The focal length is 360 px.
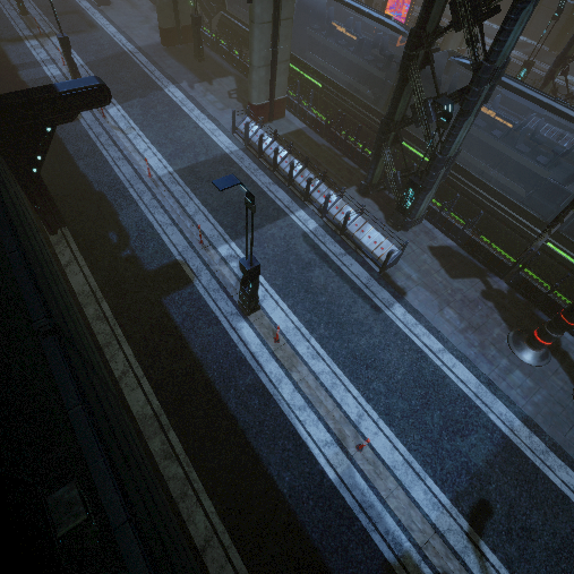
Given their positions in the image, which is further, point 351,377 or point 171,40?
point 171,40

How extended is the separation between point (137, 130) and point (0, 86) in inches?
338

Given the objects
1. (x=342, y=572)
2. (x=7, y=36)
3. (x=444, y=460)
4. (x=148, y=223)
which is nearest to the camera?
(x=342, y=572)

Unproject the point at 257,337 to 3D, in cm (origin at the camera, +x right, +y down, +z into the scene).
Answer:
(-99, 166, 1195)

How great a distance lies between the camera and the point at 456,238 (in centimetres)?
1523

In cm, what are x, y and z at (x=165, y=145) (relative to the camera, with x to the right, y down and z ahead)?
(-595, -693, 1739)

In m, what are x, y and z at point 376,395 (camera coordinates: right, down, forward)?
(2.71, 3.30, 11.22)

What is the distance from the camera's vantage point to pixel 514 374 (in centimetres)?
1212

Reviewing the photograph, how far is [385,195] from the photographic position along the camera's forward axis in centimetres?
1679

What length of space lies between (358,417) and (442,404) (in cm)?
269

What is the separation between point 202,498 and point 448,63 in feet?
97.3

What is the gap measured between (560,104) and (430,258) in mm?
6696

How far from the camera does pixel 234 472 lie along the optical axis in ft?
31.5

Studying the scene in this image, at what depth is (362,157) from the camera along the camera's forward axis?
17433mm

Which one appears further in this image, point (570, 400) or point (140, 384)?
point (570, 400)

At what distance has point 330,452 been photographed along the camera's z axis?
33.3 ft

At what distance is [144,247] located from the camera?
13624 mm

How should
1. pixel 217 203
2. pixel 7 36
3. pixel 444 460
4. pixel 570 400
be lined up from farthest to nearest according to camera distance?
pixel 7 36 → pixel 217 203 → pixel 570 400 → pixel 444 460

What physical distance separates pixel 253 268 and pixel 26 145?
798 cm

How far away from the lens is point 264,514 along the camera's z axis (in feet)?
30.1

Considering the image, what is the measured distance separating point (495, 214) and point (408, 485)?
11036 millimetres

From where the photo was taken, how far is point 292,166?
51.2 feet

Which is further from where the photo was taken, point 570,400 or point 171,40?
point 171,40
